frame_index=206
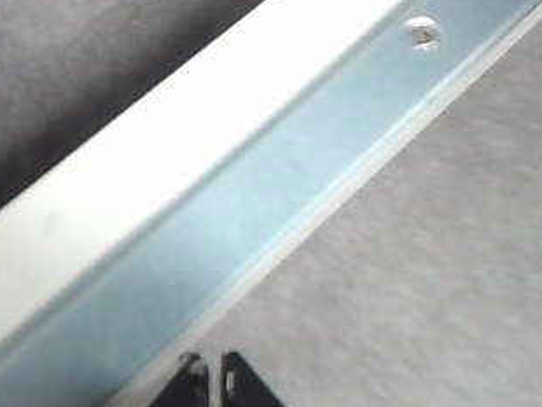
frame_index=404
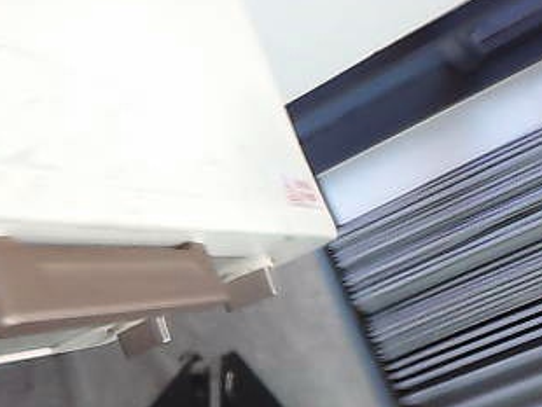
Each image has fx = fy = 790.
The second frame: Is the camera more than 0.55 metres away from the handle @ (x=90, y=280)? no
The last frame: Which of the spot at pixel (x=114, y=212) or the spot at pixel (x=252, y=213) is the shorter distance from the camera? Pretty sure it's the spot at pixel (x=114, y=212).
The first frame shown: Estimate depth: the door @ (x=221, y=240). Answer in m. The door @ (x=221, y=240) sits about 0.147 metres away.
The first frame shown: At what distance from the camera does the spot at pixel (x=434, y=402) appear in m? It's 0.199 metres away.
